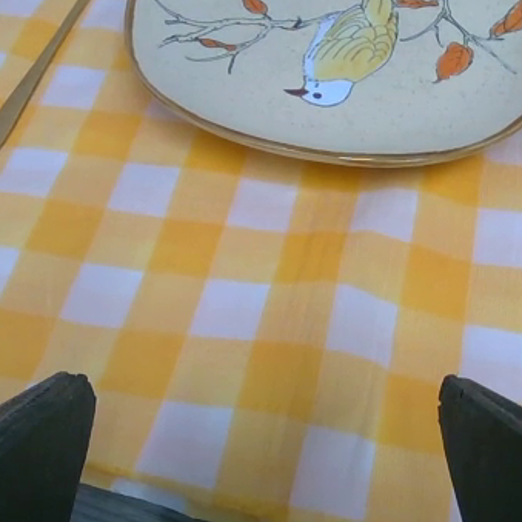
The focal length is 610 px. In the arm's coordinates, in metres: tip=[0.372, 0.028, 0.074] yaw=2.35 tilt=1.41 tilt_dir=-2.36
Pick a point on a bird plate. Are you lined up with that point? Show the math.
Bird plate: at (348, 46)
Where the gripper would land if lowered straight down: (270, 450)
Gap right in the picture ≈ 0.036 m
Gap up in the picture ≈ 0.185 m
Picture right, in the arm's axes = (cos(yaw), sin(yaw)) = (cos(2.35), sin(2.35)) = (-0.703, 0.711)
Picture up, in the arm's axes = (-sin(yaw), cos(yaw)) = (-0.711, -0.703)
Move = gap right · picture right + gap up · picture up = 0.036 · (-0.703, 0.711) + 0.185 · (-0.711, -0.703) = (-0.157, -0.104) m
Target = tip + move = (0.372, 0.028) + (-0.157, -0.104) = (0.215, -0.076) m
Distance to move = √((-0.157)² + (-0.104)²) = 0.188 m
Lined up (within 0.02 m)? 0.188 ≥ 0.02, so no
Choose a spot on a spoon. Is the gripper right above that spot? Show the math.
Spoon: at (34, 77)
Where the gripper would land if lowered straight down: (270, 450)
Gap right in the picture ≈ -0.110 m
Gap up in the picture ≈ 0.179 m
Picture right, in the arm's axes = (cos(yaw), sin(yaw)) = (cos(2.35), sin(2.35)) = (-0.703, 0.711)
Picture up, in the arm's axes = (-sin(yaw), cos(yaw)) = (-0.711, -0.703)
Move = gap right · picture right + gap up · picture up = -0.110 · (-0.703, 0.711) + 0.179 · (-0.711, -0.703) = (-0.050, -0.204) m
Target = tip + move = (0.372, 0.028) + (-0.050, -0.204) = (0.322, -0.176) m
Distance to move = √((-0.050)² + (-0.204)²) = 0.210 m
Lined up (within 0.02 m)? 0.210 ≥ 0.02, so no
